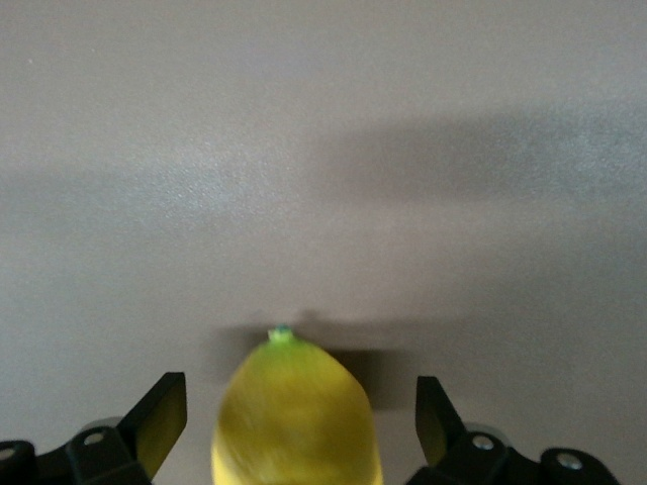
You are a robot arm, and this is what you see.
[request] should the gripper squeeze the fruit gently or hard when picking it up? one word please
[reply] gently
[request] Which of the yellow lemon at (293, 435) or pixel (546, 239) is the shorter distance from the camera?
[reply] The yellow lemon at (293, 435)
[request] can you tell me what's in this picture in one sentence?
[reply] a yellow lemon with a greenish tip sits between two black gripper fingers, in front of a plain grey surface.
